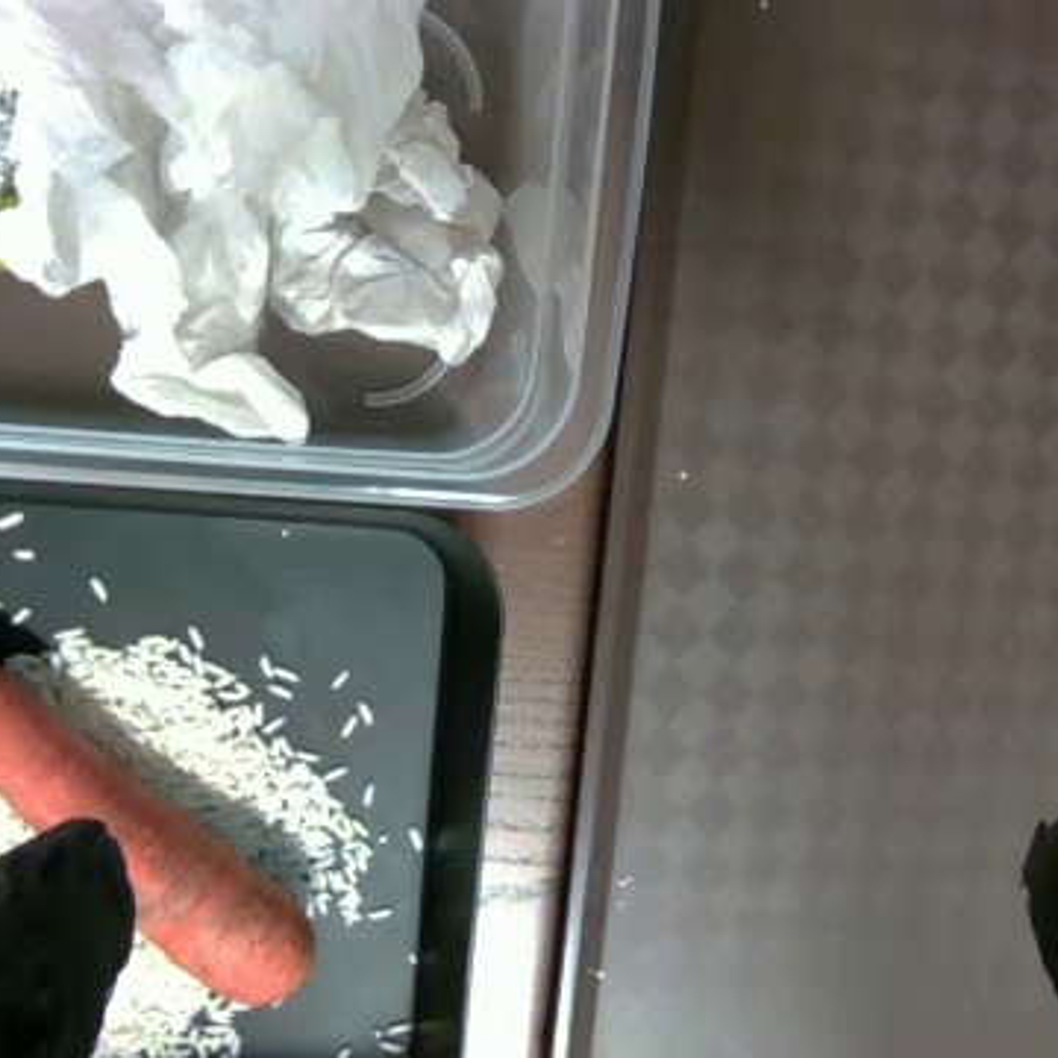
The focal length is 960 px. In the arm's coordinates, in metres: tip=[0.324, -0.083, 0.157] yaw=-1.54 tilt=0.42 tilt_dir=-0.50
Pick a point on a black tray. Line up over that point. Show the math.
Black tray: pixel (339, 589)
Going straight down, the gripper lands at: (430, 598)
Offset right in the picture ≈ -0.023 m
Offset up in the picture ≈ 0.003 m
Picture right, in the arm's axes = (cos(yaw), sin(yaw)) = (cos(-1.54), sin(-1.54)) = (0.031, -1.000)
Picture up, in the arm's axes = (-sin(yaw), cos(yaw)) = (1.000, 0.031)
Move = offset right * picture right + offset up * picture up = -0.023 * (0.031, -1.000) + 0.003 * (1.000, 0.031) = (0.002, 0.023) m
Goal = tip + move = (0.324, -0.083) + (0.002, 0.023) = (0.326, -0.060) m
Length of the move = sqrt(0.002^2 + 0.023^2) = 0.023 m
Already lined up (within 0.02 m)? 0.023 >= 0.02, so no
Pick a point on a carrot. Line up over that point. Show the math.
Carrot: pixel (221, 915)
Going straight down, the gripper lands at: (430, 598)
Offset right in the picture ≈ -0.051 m
Offset up in the picture ≈ -0.071 m
Picture right, in the arm's axes = (cos(yaw), sin(yaw)) = (cos(-1.54), sin(-1.54)) = (0.031, -1.000)
Picture up, in the arm's axes = (-sin(yaw), cos(yaw)) = (1.000, 0.031)
Move = offset right * picture right + offset up * picture up = -0.051 * (0.031, -1.000) + (-0.071) * (1.000, 0.031) = (-0.073, 0.049) m
Goal = tip + move = (0.324, -0.083) + (-0.073, 0.049) = (0.251, -0.034) m
Length of the move = sqrt((-0.073)^2 + 0.049^2) = 0.088 m
Already lined up (within 0.02 m)? 0.088 >= 0.02, so no
